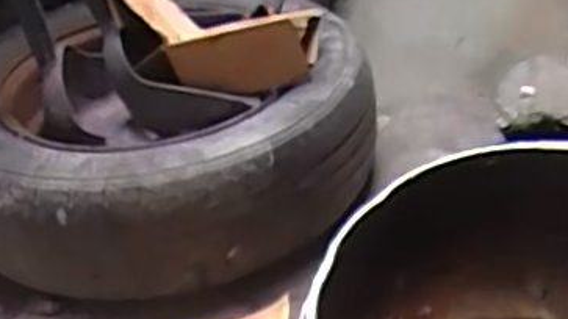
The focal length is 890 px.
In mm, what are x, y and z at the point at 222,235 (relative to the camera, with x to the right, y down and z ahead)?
(-69, 87, 1028)

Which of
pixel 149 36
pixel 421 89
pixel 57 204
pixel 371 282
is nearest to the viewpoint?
pixel 371 282

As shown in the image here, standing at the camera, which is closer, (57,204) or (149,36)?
(57,204)

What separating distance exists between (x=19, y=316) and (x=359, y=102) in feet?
1.60

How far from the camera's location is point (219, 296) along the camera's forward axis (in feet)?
3.53

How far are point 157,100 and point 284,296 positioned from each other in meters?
0.30

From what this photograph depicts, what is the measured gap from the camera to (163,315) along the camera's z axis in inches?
43.04

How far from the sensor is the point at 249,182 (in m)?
1.02

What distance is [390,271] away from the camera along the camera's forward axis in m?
0.66

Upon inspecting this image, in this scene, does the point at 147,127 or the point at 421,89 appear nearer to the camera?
the point at 147,127

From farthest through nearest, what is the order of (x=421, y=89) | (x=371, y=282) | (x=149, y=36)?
(x=421, y=89)
(x=149, y=36)
(x=371, y=282)

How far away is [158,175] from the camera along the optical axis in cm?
99.0

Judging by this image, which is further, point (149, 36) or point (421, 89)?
point (421, 89)

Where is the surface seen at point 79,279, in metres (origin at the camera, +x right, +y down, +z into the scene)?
(-0.243, 0.143, 1.086)

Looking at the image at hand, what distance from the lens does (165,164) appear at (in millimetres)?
995

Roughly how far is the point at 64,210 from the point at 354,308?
0.45m

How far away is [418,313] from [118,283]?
507mm

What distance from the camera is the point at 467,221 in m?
0.67

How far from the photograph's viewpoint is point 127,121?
1232mm

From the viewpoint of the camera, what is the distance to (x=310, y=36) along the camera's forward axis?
1.12 meters

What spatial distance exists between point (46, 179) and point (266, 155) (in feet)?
0.80

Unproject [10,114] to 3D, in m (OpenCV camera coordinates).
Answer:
(-0.357, -0.058, 1.204)

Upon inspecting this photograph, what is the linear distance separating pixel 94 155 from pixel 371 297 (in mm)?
481
